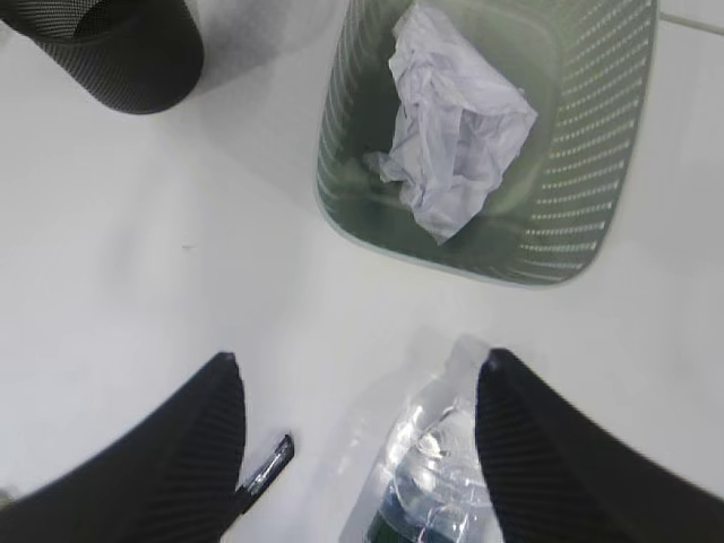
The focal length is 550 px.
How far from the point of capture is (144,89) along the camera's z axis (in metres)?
0.321

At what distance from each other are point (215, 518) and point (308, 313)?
0.826ft

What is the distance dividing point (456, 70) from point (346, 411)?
0.211 meters

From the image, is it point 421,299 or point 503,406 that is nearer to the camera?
point 503,406

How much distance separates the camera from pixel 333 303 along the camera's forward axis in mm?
351

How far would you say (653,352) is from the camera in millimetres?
361

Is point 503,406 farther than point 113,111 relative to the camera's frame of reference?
No

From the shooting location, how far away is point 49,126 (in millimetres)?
349

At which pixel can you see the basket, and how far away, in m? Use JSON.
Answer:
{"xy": [601, 171], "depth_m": 0.299}

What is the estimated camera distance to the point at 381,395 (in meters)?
0.347

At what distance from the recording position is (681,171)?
1.232 feet

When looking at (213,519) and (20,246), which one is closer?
(213,519)

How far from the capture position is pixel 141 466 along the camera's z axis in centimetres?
7.5

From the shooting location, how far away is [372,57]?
34.9cm

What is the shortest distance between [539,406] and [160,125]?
1.062ft

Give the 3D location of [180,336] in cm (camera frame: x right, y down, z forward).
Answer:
(-11.3, 5.3, 34.2)

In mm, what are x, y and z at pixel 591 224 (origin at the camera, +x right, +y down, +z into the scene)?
(117, -13, 287)

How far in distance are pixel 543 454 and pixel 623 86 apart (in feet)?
0.880
